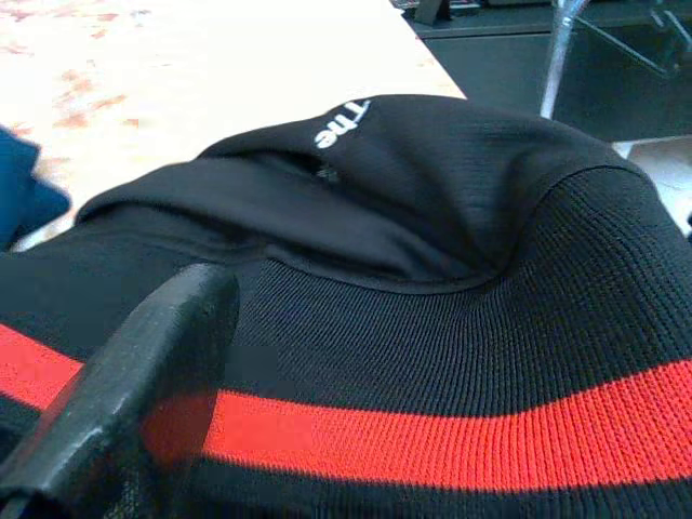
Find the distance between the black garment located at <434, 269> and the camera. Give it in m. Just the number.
0.134
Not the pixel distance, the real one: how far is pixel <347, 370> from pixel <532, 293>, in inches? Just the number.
1.8
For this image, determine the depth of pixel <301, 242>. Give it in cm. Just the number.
14.7
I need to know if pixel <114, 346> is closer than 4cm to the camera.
No
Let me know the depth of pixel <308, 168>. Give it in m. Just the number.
0.185
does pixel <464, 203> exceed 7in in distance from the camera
No
